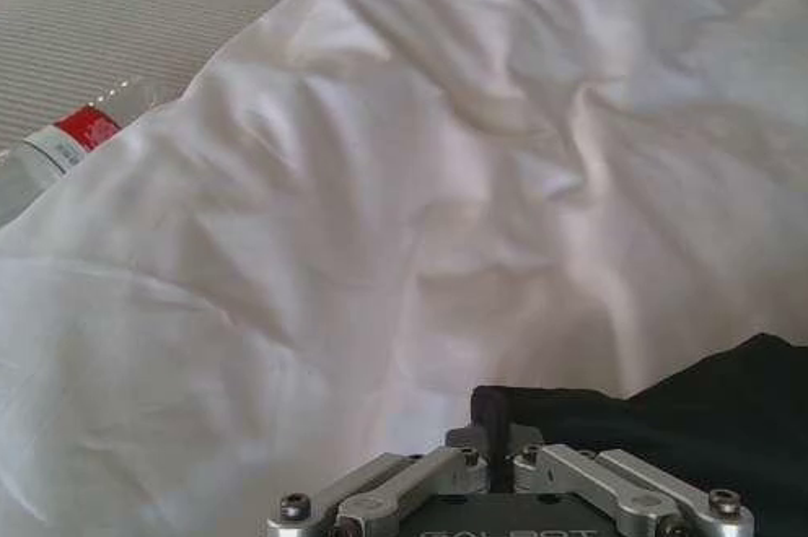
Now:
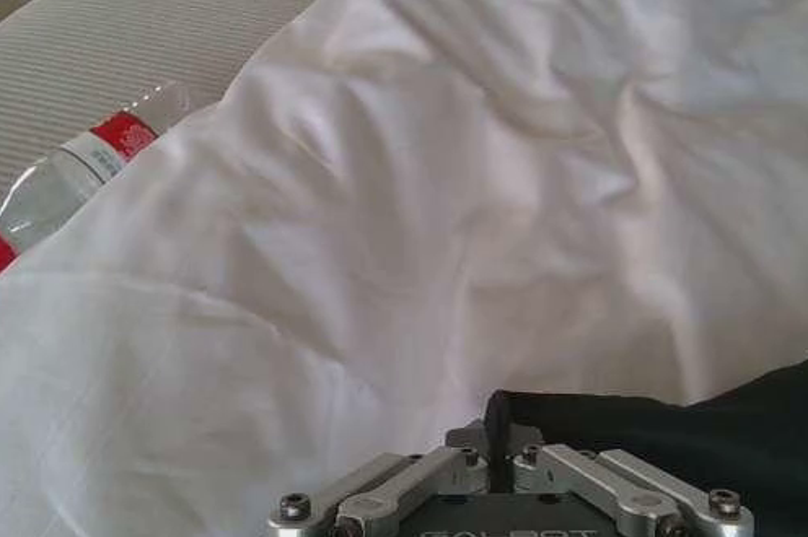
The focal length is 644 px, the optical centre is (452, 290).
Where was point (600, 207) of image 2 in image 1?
[548, 202]
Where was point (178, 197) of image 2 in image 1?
[134, 187]
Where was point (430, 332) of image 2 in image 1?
[379, 319]
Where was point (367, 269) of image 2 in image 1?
[319, 258]
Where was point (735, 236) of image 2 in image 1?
[675, 230]
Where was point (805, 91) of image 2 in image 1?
[751, 95]
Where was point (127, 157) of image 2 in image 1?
[90, 149]
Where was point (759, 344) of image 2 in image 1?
[694, 331]
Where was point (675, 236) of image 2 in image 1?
[618, 230]
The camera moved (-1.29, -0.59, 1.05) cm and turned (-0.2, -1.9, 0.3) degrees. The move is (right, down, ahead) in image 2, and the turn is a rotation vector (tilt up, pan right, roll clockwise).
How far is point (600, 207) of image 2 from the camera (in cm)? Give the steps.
In image 1: (548, 202)
Lens distortion: small
Without the rotation = (548, 202) rotated by (0.2, 1.9, -0.3) degrees = (570, 199)
Disparity in x = 570 − 600 = -30 px
Pixels from centre = 570 − 452 = 118 px
Depth = (focal length × move right − pixels from centre × move ahead) ÷ disparity = (644 × (-1.29) − 118 × 1.05) ÷ (-30) = (-830.76 − 123.9) ÷ (-30) = -954.66 ÷ (-30) = 31.8 cm
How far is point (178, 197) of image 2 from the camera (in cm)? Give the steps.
In image 1: (134, 187)
Lens distortion: small
Without the rotation = (134, 187) rotated by (0.2, 1.9, -0.3) degrees = (159, 188)
Disparity in x = 159 − 178 = -19 px
Pixels from centre = 159 − 452 = -293 px
Depth = (focal length × move right − pixels from centre × move ahead) ÷ disparity = (644 × (-1.29) − (-293) × 1.05) ÷ (-19) = (-830.76 − (-307.65)) ÷ (-19) = -523.11 ÷ (-19) = 27.5 cm
